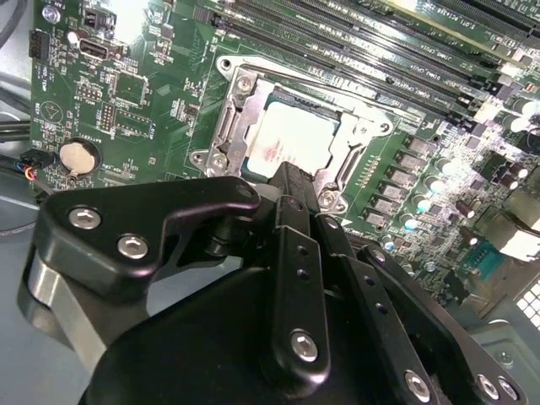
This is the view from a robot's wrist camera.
what depth is the spot at pixel column 471, row 332 at
I need it in inches. -> 8.3 inches
Which one's further back, the spot at pixel column 120, row 333 or the spot at pixel column 320, row 17? -> the spot at pixel column 320, row 17
Please report the distance between the lens and the spot at pixel column 87, row 180. I need it in inches. -> 8.2 inches
